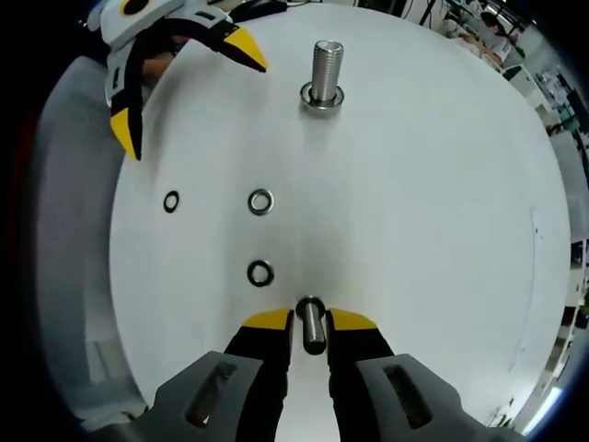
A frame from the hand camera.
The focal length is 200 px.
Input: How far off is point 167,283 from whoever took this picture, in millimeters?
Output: approximately 131 mm
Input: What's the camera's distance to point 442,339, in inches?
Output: approximately 4.8 in
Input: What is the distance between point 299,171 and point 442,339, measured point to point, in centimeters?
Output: approximately 19.7 cm
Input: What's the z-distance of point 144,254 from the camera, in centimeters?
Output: approximately 13.4 cm
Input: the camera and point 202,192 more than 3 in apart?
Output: yes
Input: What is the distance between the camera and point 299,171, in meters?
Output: approximately 0.141 m
